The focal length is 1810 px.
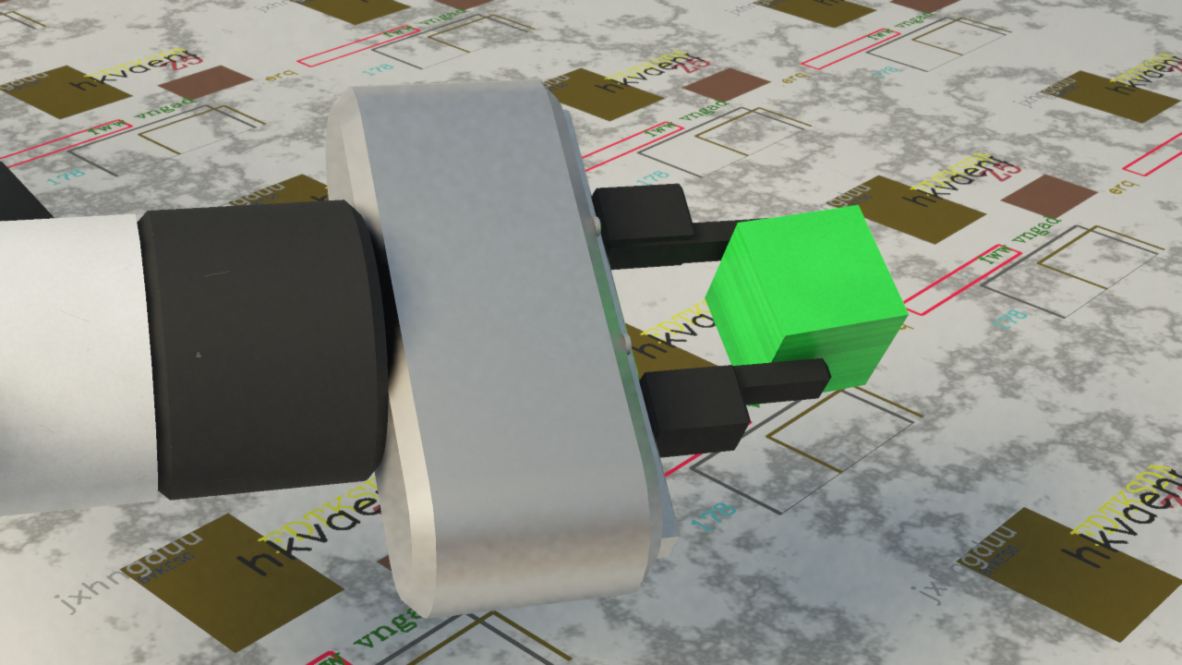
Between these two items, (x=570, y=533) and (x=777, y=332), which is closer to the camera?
(x=570, y=533)

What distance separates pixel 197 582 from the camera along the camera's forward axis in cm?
58.9

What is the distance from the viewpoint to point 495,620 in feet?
1.89

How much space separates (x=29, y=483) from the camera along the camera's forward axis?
1.277ft

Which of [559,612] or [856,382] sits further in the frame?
[559,612]

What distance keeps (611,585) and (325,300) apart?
90mm

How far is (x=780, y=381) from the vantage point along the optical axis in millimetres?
442

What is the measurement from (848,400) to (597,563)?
313 millimetres

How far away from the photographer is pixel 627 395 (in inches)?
16.19

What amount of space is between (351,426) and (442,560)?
38mm

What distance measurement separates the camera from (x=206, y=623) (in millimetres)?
571

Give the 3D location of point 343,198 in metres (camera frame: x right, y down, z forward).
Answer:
(-0.061, -0.033, 0.447)

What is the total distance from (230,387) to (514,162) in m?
0.09

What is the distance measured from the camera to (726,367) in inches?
17.26

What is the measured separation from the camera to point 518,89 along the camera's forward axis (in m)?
0.46

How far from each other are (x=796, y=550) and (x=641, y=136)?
0.35m

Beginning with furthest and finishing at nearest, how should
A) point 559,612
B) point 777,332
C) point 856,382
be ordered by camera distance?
point 559,612 → point 856,382 → point 777,332

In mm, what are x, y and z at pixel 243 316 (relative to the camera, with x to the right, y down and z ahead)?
(-75, -3, 391)

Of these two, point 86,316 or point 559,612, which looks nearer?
point 86,316

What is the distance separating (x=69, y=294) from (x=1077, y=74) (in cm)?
73.6

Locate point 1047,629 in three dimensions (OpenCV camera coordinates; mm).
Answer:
(146, 95, 578)

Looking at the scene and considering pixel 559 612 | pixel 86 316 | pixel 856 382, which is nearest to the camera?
pixel 86 316

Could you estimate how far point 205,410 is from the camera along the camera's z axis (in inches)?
15.36
